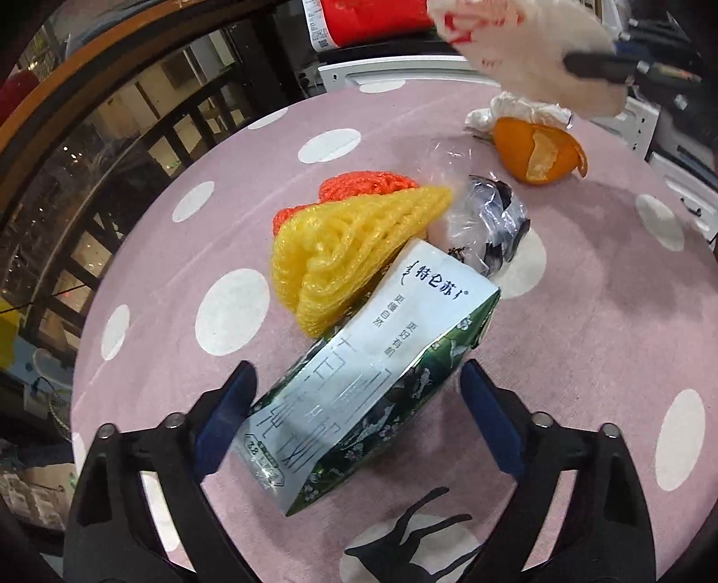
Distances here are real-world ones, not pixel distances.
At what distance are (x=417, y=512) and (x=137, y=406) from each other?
0.23 m

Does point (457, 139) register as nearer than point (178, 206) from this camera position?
Yes

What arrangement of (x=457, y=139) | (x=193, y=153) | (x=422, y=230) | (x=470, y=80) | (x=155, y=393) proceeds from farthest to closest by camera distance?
(x=193, y=153) → (x=470, y=80) → (x=457, y=139) → (x=155, y=393) → (x=422, y=230)

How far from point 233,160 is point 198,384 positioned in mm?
290

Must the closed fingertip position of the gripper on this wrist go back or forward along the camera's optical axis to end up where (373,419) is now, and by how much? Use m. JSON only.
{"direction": "back", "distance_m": 0.047}

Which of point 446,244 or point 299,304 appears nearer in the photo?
point 299,304

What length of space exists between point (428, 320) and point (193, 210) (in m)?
0.31

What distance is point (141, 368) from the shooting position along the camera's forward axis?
0.589 ft

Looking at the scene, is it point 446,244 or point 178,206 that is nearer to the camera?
point 446,244

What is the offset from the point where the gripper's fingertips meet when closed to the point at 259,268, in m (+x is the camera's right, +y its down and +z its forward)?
(-0.075, -0.051, 0.066)

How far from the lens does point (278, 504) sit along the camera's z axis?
0.246 feet

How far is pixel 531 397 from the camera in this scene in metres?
0.11

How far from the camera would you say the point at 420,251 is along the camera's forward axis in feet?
0.36

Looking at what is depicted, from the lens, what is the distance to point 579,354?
4.42 inches

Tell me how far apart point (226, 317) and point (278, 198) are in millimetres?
118

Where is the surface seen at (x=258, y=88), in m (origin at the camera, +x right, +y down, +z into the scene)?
(-0.423, -0.842, 0.866)

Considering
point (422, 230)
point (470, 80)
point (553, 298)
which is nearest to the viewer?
point (422, 230)

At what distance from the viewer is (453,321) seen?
92 mm

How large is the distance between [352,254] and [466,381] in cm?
7.0

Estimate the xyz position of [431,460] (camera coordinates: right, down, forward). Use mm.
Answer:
(34, 81, 110)

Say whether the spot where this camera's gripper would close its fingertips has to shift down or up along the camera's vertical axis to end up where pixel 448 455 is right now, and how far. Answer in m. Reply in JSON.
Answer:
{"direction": "down", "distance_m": 0.044}

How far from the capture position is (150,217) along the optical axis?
1.035ft

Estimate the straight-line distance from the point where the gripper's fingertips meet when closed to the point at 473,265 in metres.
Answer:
0.07

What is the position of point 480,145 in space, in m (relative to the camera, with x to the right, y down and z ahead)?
(0.111, -0.133, 0.212)

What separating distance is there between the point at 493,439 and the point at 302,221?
0.09 m

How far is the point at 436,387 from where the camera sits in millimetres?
91

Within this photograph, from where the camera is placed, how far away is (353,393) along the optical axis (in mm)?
88
